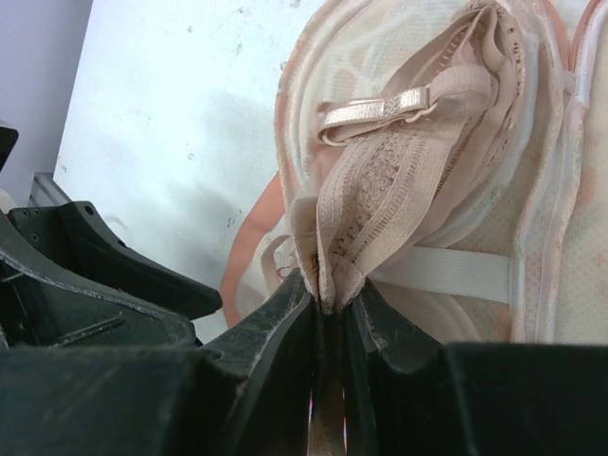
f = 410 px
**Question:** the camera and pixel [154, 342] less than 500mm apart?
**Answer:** yes

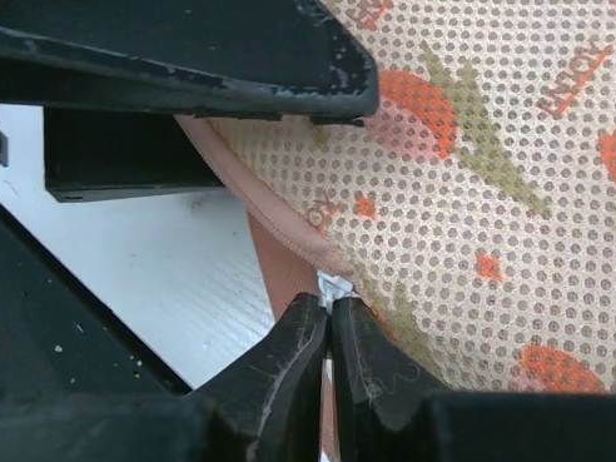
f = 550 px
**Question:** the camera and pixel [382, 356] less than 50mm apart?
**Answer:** no

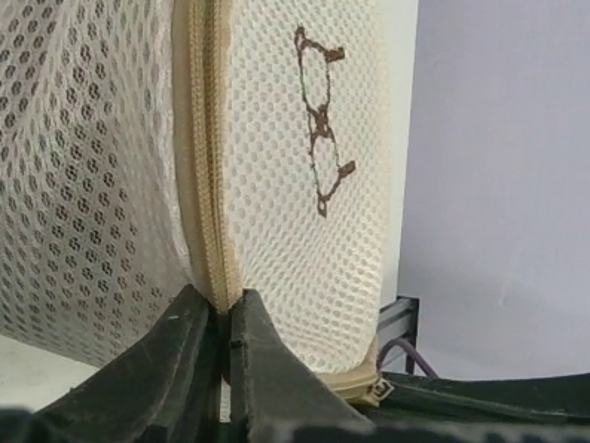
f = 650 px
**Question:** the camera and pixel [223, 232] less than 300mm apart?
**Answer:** yes

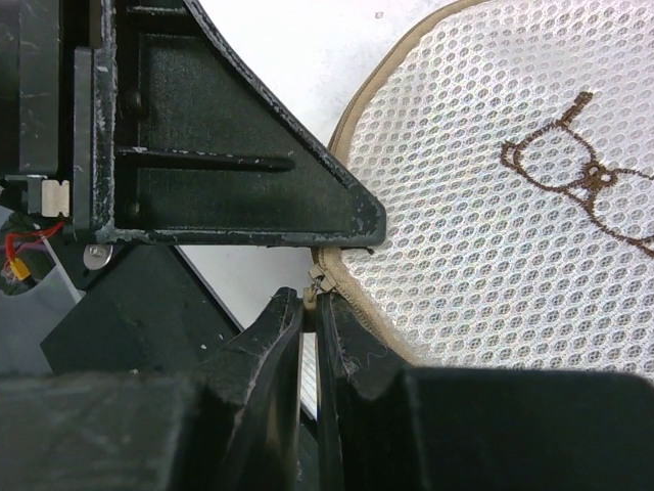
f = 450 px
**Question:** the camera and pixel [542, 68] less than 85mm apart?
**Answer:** no

